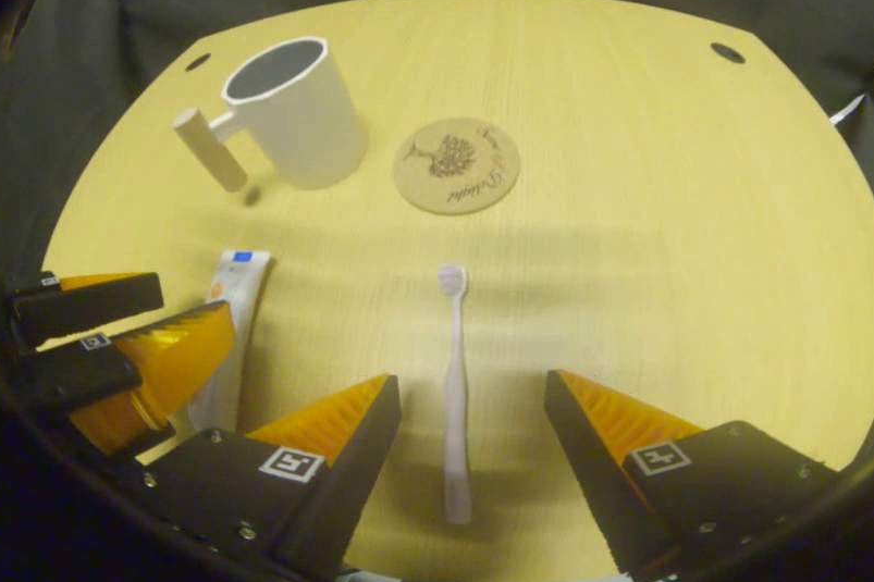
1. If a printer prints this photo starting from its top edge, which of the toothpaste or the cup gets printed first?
The cup.
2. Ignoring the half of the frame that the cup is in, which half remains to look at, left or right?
Right.
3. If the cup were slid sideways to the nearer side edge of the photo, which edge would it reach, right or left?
Left.
